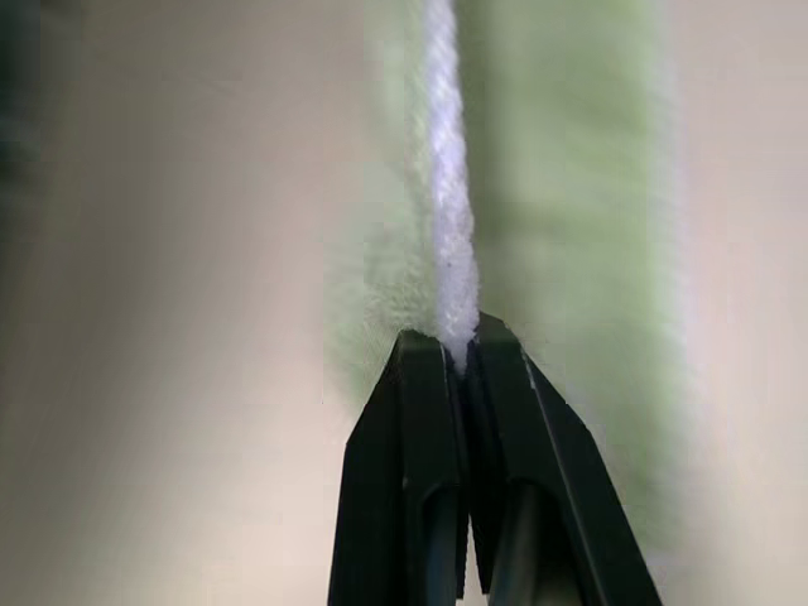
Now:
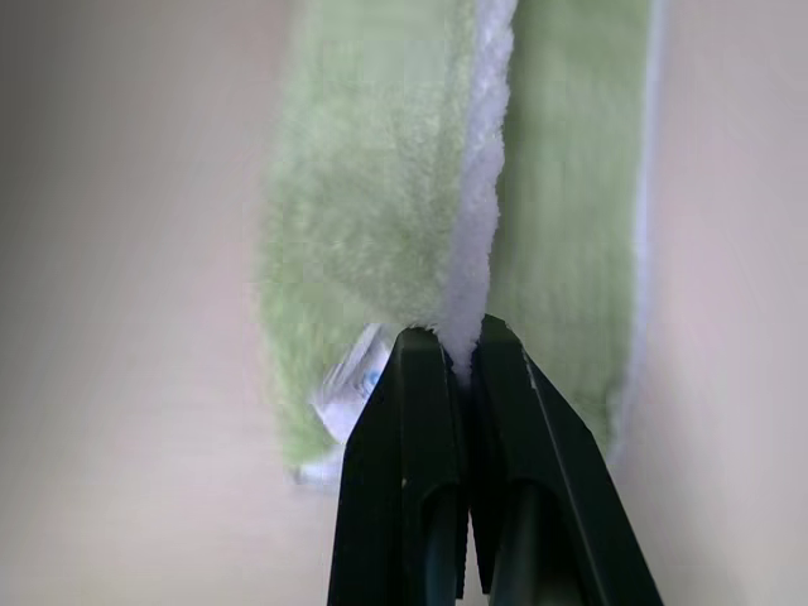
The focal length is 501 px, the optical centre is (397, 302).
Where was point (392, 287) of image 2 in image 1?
hidden
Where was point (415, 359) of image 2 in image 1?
on the gripper
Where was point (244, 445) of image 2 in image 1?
hidden
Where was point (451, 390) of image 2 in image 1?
on the gripper
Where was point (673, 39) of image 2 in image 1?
[705, 148]
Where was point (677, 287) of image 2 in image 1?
[733, 377]
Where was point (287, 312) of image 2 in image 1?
hidden
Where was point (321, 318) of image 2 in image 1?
hidden
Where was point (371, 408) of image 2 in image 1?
on the gripper
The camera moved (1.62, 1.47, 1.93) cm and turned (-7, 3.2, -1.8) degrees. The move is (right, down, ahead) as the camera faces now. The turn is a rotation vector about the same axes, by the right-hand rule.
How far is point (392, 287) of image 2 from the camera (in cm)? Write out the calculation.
Same point in image 1: hidden, so can't triangulate
Estimated depth ≈ 11.3 cm
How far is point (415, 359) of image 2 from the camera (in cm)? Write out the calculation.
Same point in image 1: it moves with the camera, so can't triangulate
Estimated depth ≈ 7.3 cm
